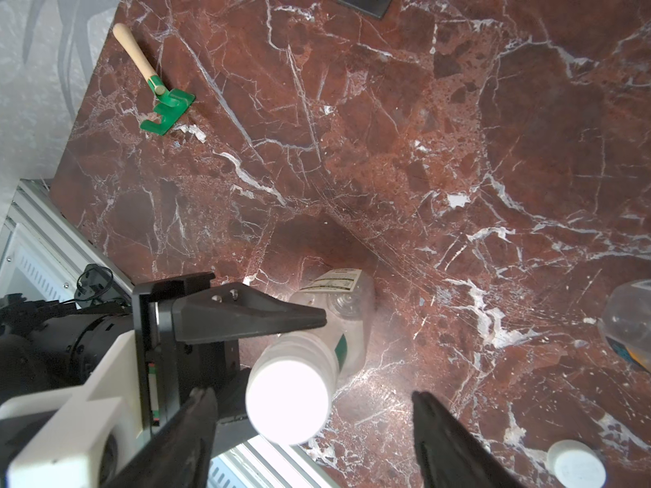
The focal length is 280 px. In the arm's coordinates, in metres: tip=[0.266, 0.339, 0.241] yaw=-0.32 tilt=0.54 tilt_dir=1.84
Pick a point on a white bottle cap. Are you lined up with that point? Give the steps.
White bottle cap: at (291, 387)
Spot straight below the gripper: (333, 365)
Gap right in the image ≈ -0.016 m
Gap up in the image ≈ -0.009 m
Image right, in the arm's axes = (cos(yaw), sin(yaw)) = (cos(-0.32), sin(-0.32)) = (0.949, -0.315)
Image up, in the arm's axes = (-sin(yaw), cos(yaw)) = (0.315, 0.949)
Move = gap right × image right + gap up × image up = -0.016 × (0.949, -0.315) + (-0.009) × (0.315, 0.949) = (-0.018, -0.004) m
Target = tip + move = (0.266, 0.339) + (-0.018, -0.004) = (0.248, 0.335) m
Length of the move = √((-0.018)² + (-0.004)²) = 0.018 m
Lined up (within 0.02 m)? 0.018 < 0.02, so yes
